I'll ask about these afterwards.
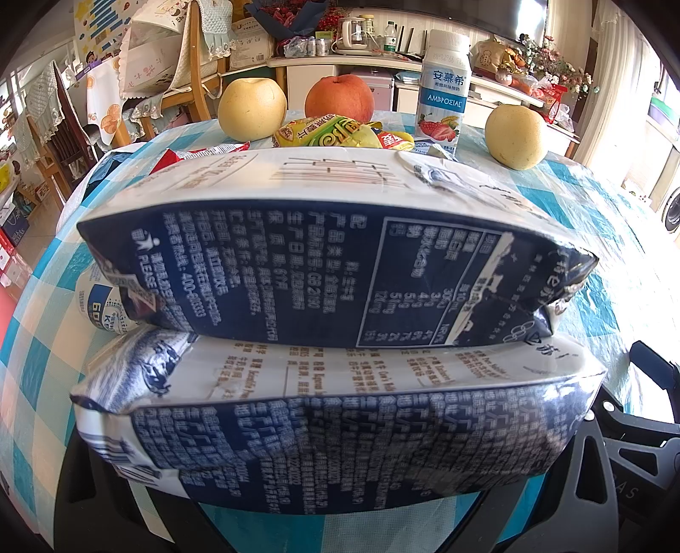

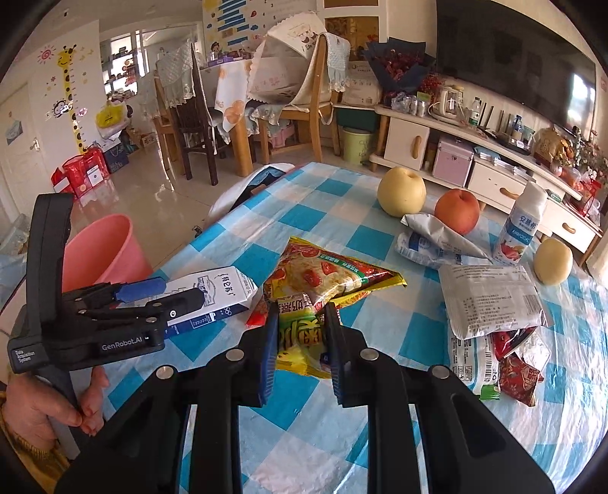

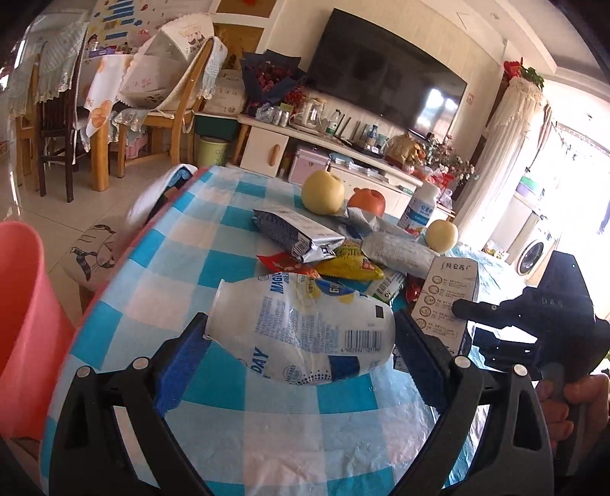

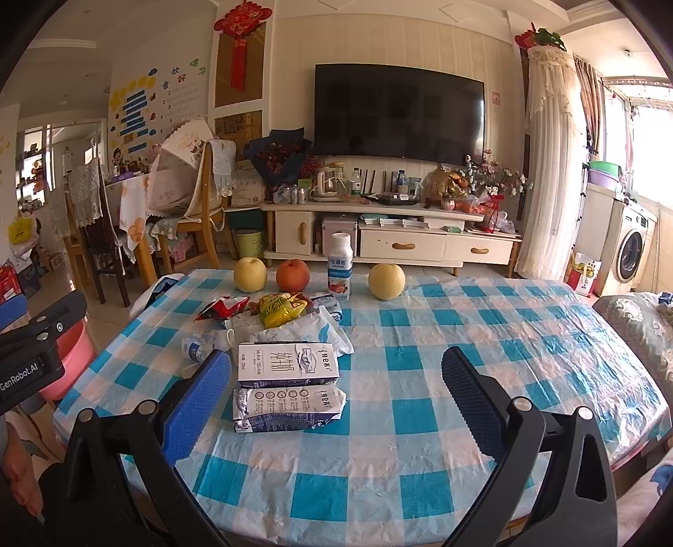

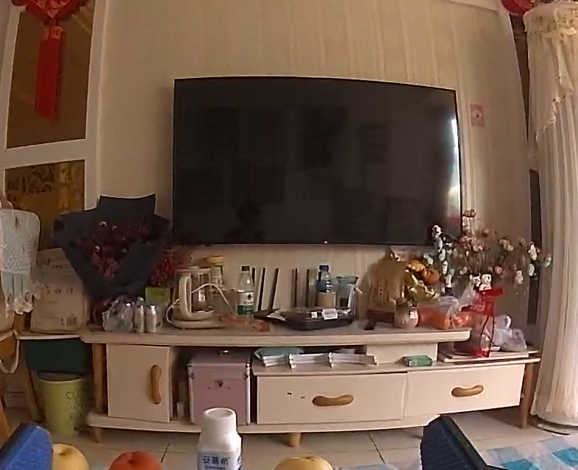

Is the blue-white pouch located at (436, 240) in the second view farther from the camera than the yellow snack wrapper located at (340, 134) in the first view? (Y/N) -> Y
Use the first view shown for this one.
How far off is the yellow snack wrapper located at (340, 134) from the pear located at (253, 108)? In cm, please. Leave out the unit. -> 16.2
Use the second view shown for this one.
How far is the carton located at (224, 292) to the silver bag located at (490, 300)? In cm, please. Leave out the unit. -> 26.7
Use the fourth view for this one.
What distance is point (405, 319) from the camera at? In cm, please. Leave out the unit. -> 48.7
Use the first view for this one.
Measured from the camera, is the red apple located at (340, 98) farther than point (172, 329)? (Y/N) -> Y
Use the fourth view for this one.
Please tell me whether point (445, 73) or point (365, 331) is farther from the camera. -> point (445, 73)
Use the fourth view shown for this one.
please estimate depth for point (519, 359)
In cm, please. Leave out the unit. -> 36.1
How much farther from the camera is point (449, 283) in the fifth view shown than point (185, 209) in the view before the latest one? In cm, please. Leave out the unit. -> 37.8
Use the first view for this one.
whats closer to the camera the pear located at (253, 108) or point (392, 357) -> point (392, 357)
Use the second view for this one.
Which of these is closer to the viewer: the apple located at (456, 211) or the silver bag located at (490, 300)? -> silver bag
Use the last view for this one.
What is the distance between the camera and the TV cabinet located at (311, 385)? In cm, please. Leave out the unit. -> 154.7
